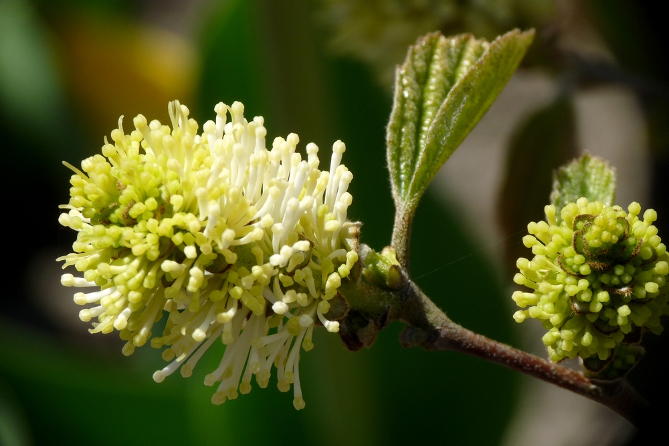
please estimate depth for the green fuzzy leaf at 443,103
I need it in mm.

Its depth is about 93 millimetres.

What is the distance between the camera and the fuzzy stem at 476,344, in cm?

The fuzzy stem at 476,344 sits about 9.0 centimetres away.

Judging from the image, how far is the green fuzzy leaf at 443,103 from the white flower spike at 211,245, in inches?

Approximately 1.2 inches.

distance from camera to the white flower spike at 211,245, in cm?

Somewhere near 8.2 centimetres.

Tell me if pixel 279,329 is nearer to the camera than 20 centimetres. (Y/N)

Y

